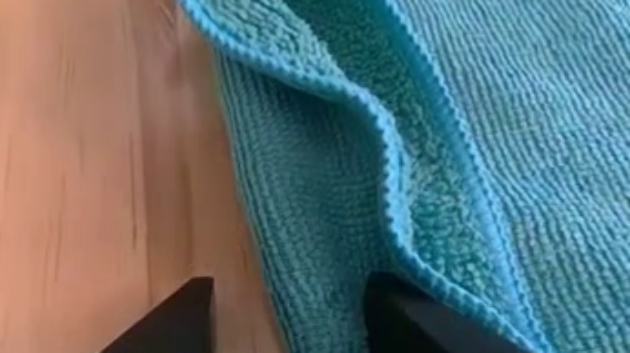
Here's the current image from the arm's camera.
* **Euclidean distance to the teal microfiber towel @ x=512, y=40 from fingertips (cm):** 8
